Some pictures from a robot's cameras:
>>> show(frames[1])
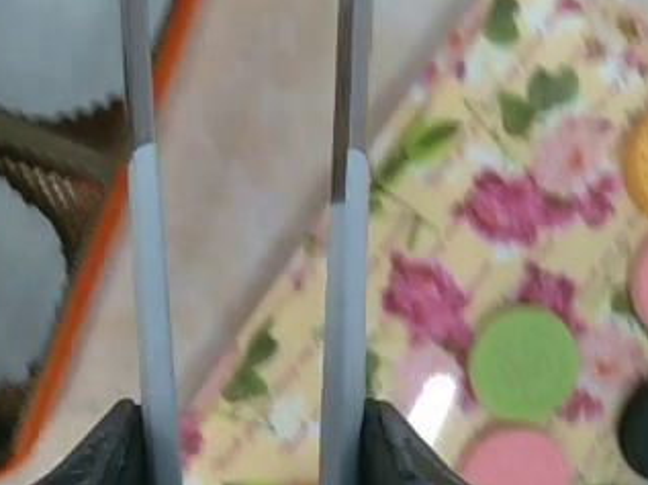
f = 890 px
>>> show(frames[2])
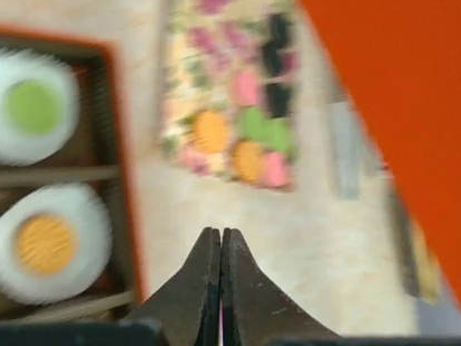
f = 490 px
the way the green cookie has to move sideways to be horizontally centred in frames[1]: left.
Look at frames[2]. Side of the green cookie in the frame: left.
